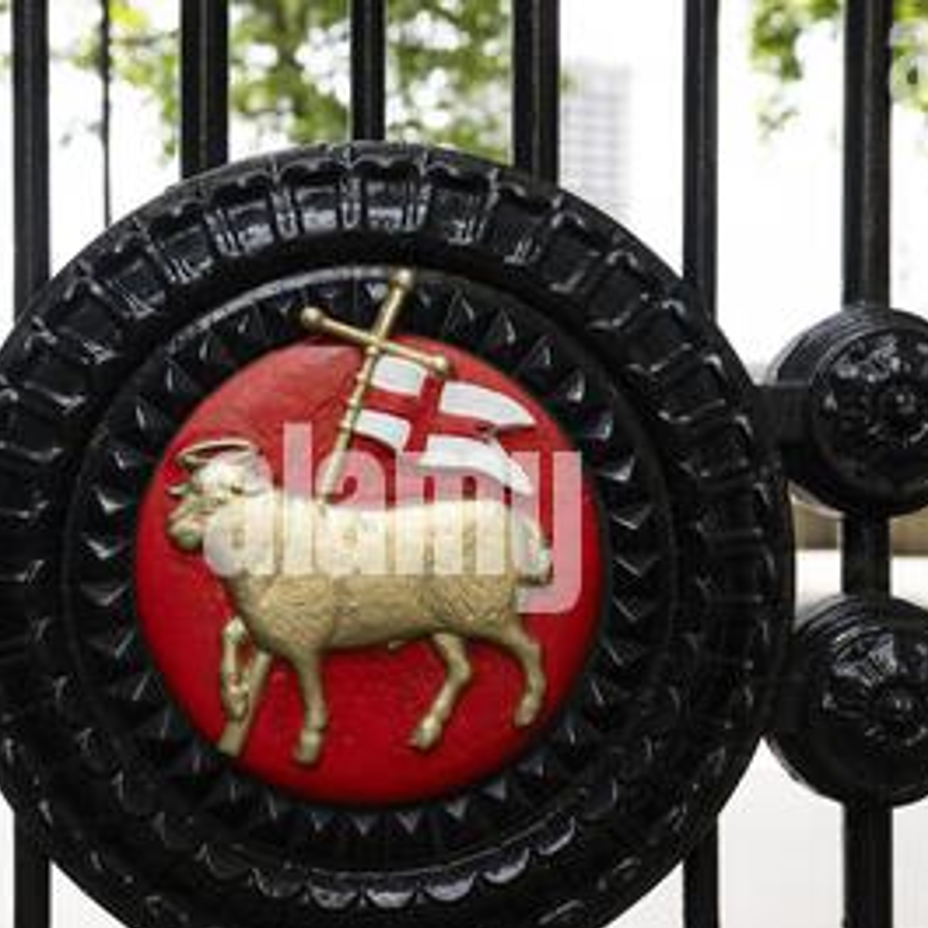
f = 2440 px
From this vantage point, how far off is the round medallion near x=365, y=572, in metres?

1.405 metres.

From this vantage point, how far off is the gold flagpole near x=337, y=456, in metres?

1.406 metres.

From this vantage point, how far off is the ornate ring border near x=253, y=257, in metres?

1.419 metres.

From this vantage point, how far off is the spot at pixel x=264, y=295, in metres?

1.419 metres.

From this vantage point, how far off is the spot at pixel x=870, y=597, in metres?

1.492 metres.

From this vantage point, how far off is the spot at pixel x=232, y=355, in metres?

1.417 metres.

